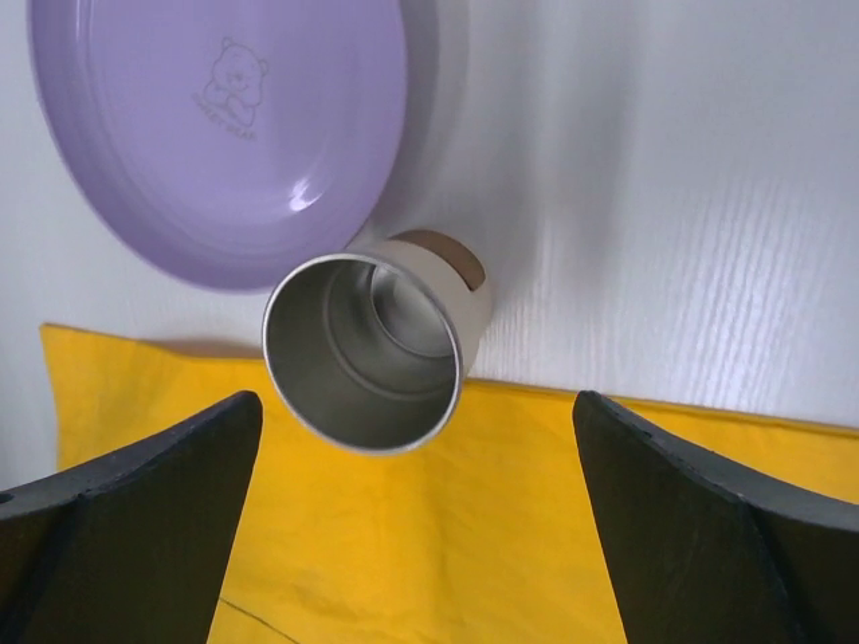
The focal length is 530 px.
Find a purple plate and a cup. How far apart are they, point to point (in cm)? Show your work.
Purple plate: at (224, 130), depth ≈ 26.4 cm
Cup: at (373, 328), depth ≈ 26.5 cm
Offset across the image ≈ 12.5 cm
Depth offset = 26.5 - 26.4 = 0.1 cm
Total distance = √(offset across the image² + depth offset²) = √(12.5² + 0.1²) = 12.5 cm
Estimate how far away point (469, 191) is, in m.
0.238
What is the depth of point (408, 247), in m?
0.200
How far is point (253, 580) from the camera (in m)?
0.371
